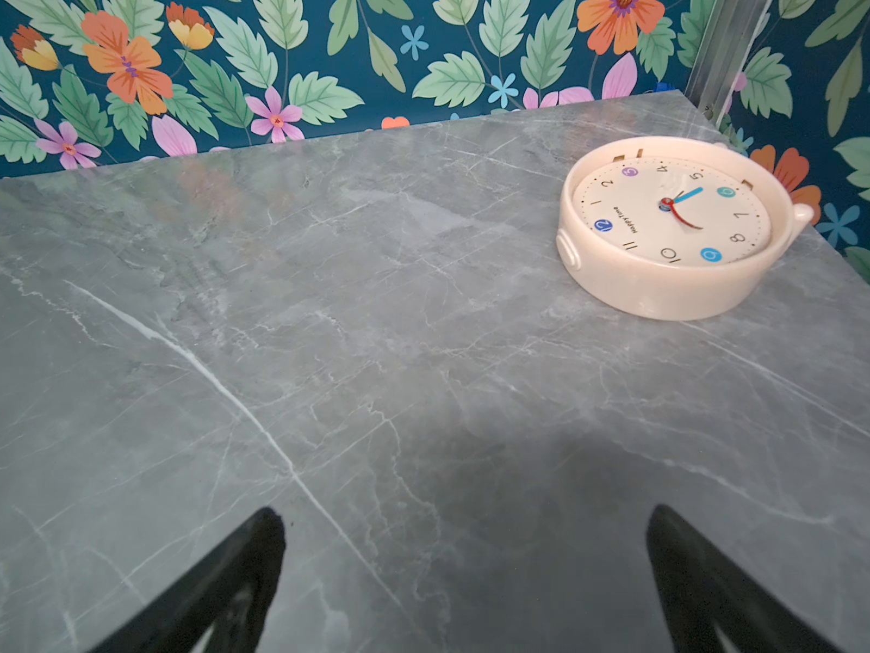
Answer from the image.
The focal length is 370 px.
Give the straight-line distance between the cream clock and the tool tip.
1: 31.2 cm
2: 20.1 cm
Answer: 2: 20.1 cm
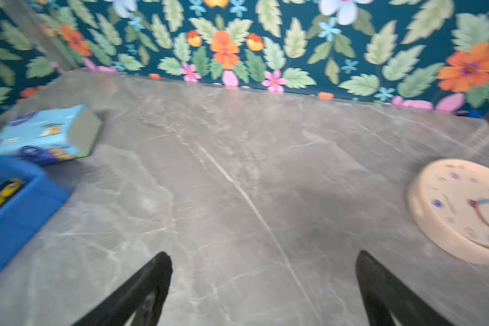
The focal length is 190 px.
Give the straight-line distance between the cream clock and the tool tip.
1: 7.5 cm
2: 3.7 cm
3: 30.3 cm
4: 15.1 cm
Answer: 3: 30.3 cm
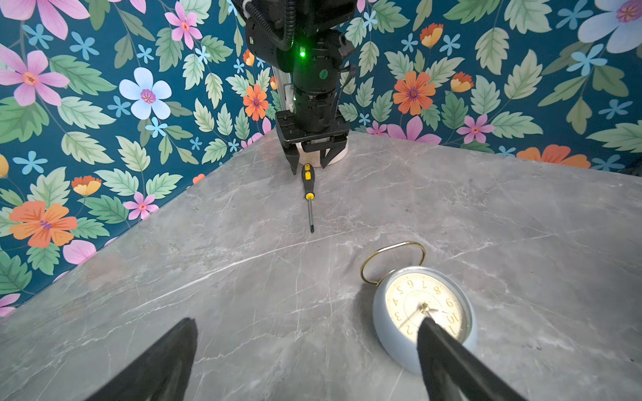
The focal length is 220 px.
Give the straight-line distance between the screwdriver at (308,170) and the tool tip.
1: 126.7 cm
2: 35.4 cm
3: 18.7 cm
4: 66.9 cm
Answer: 2: 35.4 cm
